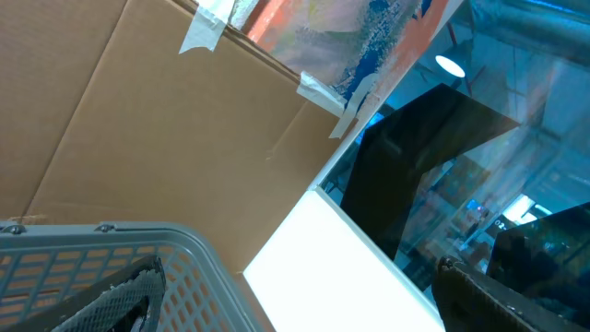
distance camera the spot at pixel <399, 79>
Use inches.
About 32.0 inches from the camera.
Which of these two is further from the camera: the spot at pixel <398, 255>, the spot at pixel <488, 308>?
The spot at pixel <398, 255> is more distant.
Give the depth of the spot at pixel <398, 314> relative to the camera. Use inches.
About 27.4 inches.
Estimate how far the spot at pixel <399, 79> lies from the spot at pixel <400, 206> in the physical scene. Use inches.
Looks like 13.5 inches.
How far back from the lens is the spot at pixel <400, 206> (inches)?
Estimated at 29.5 inches.
Quick one: the spot at pixel <441, 87> nearer the lens than the spot at pixel <87, 275>?
No.
How far is the spot at pixel <398, 314> located from the spot at pixel <441, 87> (inches)?
Straight line: 21.9 inches.
